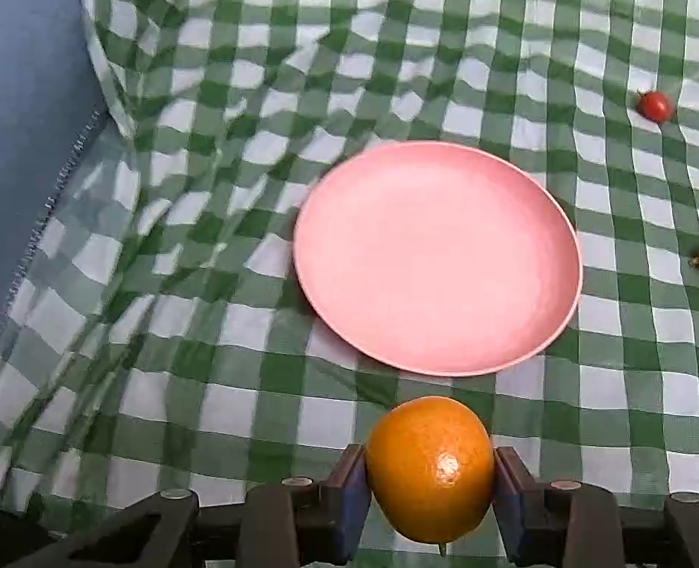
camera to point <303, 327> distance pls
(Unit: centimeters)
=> Roughly 36.4 cm.
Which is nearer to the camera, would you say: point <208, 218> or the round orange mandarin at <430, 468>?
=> The round orange mandarin at <430, 468>.
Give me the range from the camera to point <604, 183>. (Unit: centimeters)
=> Roughly 44.0 cm.
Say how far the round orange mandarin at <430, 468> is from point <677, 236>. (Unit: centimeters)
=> Roughly 39.5 cm.
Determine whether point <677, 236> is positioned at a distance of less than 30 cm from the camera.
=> No.
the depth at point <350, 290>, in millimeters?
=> Roughly 372 mm.
